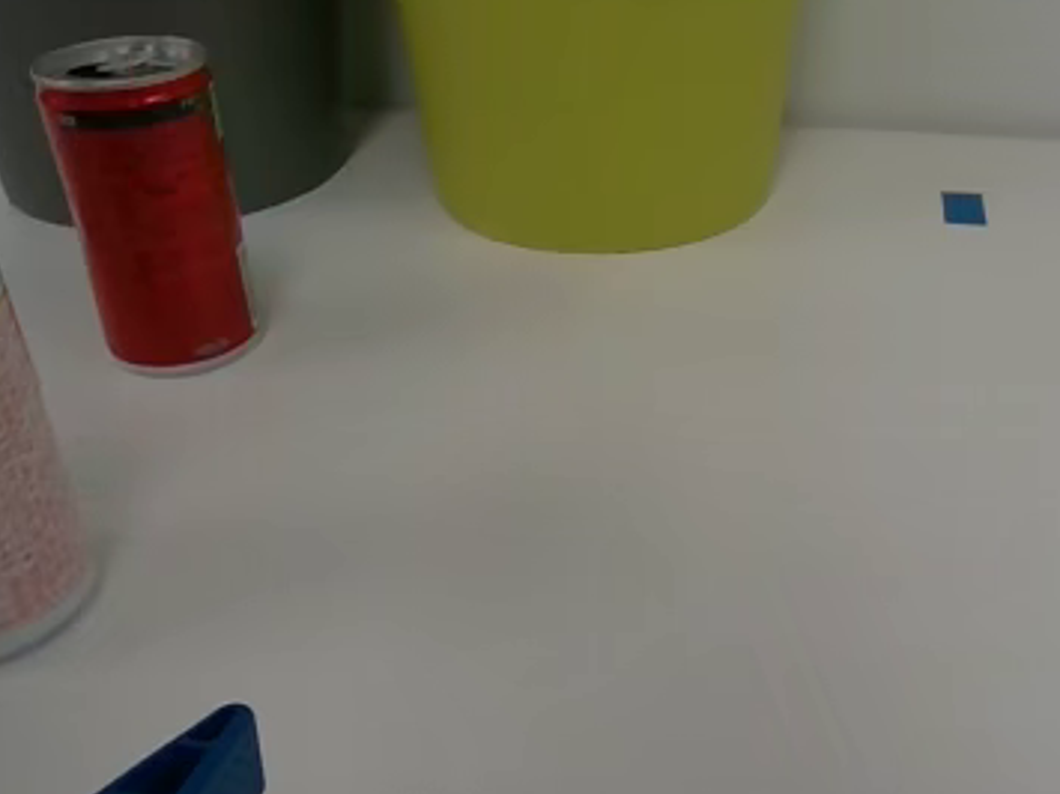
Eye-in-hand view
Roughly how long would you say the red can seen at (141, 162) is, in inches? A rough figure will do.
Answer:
4 in.
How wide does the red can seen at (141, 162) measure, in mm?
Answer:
49 mm.
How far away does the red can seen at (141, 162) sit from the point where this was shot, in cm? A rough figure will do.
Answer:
37 cm.
